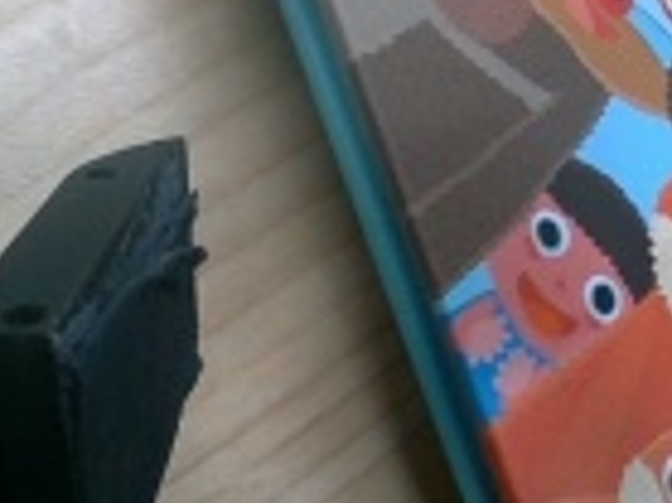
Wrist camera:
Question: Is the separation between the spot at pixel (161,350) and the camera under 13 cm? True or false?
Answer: true

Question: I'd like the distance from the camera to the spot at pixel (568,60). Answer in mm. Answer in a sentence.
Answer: From where the picture was taken, the spot at pixel (568,60) is about 117 mm away.

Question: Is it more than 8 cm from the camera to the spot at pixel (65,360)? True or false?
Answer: false

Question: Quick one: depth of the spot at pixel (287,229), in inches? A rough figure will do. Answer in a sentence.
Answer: The spot at pixel (287,229) lies at roughly 5 in from the camera.

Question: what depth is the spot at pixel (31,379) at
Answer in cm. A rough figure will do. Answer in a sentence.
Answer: The z-distance from the camera to the spot at pixel (31,379) is 6 cm.

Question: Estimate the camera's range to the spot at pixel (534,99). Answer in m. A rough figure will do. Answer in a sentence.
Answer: From the lens, the spot at pixel (534,99) is about 0.11 m away.

